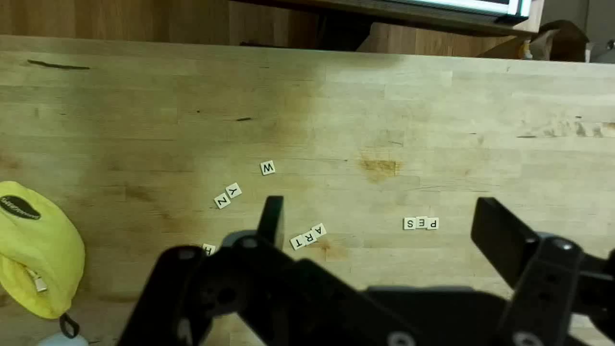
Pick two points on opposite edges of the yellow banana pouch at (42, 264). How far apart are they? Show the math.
Actual size ≈ 17.3 cm
Endpoints: (42, 196), (42, 316)
Size in the image = 316 - 196 = 120 px
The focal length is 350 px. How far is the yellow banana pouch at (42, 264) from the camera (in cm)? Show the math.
Depth = focal length * actual size / size in the image = 350 * 17.3 / 120 = 50.5 cm
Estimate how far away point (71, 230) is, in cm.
51.1
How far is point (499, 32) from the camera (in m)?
0.626
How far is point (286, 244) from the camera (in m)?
0.553
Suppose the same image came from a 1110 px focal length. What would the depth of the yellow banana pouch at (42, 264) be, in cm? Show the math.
Depth = focal length * actual size / size in the image = 1110 * 17.3 / 120 = 160.0 cm
